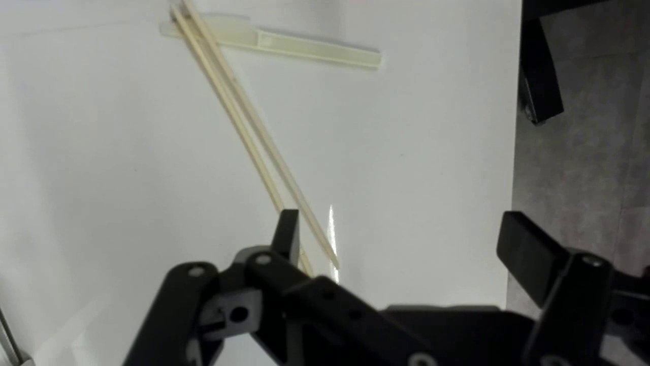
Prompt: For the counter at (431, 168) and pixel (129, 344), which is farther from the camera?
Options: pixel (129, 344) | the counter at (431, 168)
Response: pixel (129, 344)

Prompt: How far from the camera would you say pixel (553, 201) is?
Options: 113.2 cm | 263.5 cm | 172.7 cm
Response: 113.2 cm

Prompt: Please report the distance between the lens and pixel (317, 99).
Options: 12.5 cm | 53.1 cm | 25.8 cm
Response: 25.8 cm

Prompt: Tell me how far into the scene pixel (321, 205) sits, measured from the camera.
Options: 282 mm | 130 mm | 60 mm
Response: 282 mm

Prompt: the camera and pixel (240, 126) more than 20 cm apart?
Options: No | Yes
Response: Yes

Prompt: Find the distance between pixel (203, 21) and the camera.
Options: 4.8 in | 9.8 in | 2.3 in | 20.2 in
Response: 9.8 in

